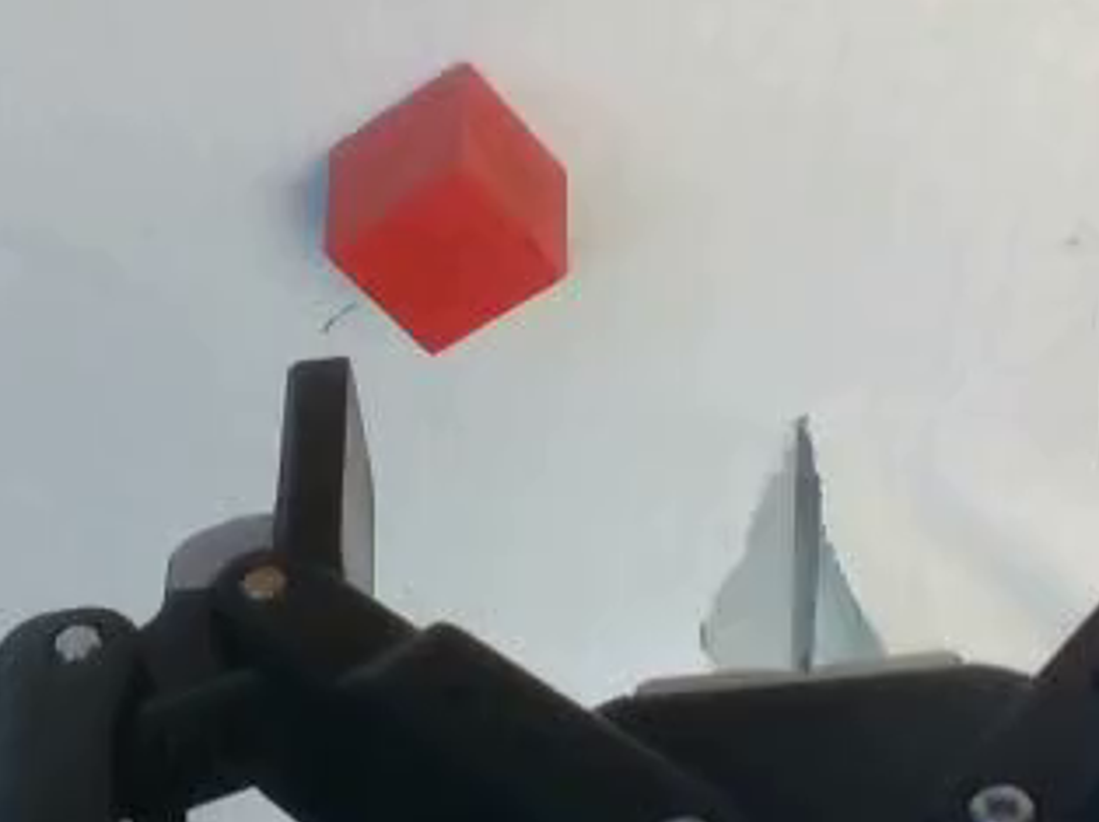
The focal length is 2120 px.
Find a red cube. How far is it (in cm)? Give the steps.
Location: (449, 204)
Endpoints: (380, 118), (513, 307)
Apparent size = sqrt((513 - 380)^2 + (307 - 118)^2) = 231 px
Physical size: about 6.6 cm
Distance = focal length * physical size / apparent size = 2120 * 6.6 / 231 = 60.6 cm
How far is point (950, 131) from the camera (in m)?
0.614
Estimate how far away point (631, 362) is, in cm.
68.0
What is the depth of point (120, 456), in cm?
71.4
